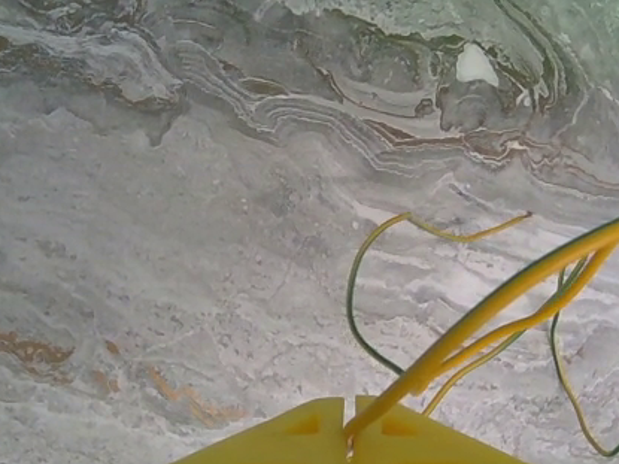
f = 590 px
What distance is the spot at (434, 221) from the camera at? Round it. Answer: 0.22 m
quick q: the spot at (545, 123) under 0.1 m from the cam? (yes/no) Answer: no
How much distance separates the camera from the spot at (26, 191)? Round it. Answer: 0.17 m
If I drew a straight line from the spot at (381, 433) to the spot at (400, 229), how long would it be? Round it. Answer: 0.14 m
